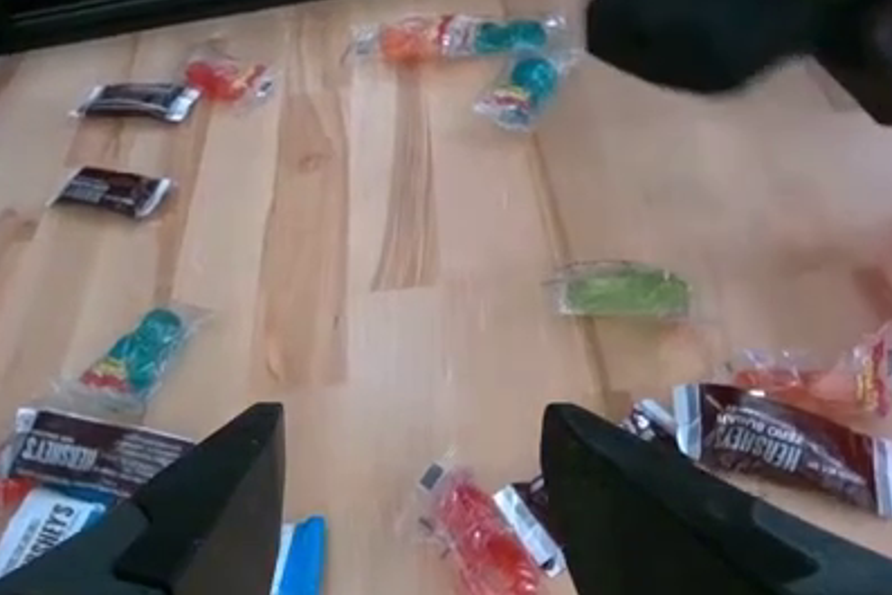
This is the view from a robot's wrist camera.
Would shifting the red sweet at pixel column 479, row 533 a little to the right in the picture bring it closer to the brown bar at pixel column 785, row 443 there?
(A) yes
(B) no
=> A
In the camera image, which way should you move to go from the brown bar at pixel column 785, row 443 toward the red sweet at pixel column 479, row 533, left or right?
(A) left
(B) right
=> A
